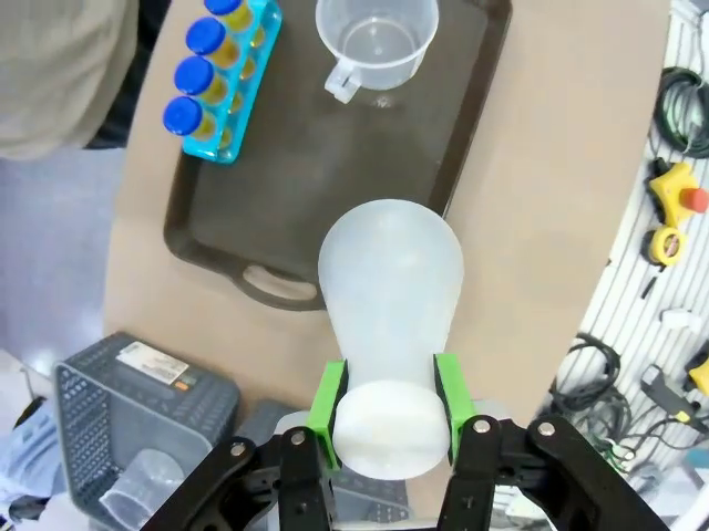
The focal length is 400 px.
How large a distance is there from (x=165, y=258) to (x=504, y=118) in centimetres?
42.4

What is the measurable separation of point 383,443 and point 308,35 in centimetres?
40.5

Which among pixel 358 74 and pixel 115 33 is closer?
pixel 358 74

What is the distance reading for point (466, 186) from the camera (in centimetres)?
41.1

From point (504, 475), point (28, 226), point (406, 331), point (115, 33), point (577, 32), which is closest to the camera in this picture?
point (504, 475)

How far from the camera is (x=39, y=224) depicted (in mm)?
1454

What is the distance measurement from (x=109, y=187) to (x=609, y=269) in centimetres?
166.8

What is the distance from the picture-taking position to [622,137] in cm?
38.0

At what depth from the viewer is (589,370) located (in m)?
0.604

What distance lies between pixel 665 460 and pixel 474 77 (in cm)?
89.0

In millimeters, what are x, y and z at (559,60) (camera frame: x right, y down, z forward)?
(225, -235, 364)

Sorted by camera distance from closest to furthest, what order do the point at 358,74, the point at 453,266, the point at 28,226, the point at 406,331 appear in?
1. the point at 406,331
2. the point at 453,266
3. the point at 358,74
4. the point at 28,226

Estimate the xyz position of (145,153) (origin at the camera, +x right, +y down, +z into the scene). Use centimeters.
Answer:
(-25.4, -14.3, 42.3)

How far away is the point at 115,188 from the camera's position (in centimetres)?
138.6

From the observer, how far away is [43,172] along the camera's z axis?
4.564ft

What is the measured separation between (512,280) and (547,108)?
0.648ft

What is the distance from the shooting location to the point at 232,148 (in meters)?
0.388

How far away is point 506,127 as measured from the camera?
15.40 inches

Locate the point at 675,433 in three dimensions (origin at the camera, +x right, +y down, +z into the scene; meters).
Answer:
(0.678, 0.344, 0.615)

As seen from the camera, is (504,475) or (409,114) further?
(409,114)

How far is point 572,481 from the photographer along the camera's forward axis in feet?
0.256

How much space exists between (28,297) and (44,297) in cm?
15.1

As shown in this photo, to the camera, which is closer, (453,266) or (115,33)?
(453,266)
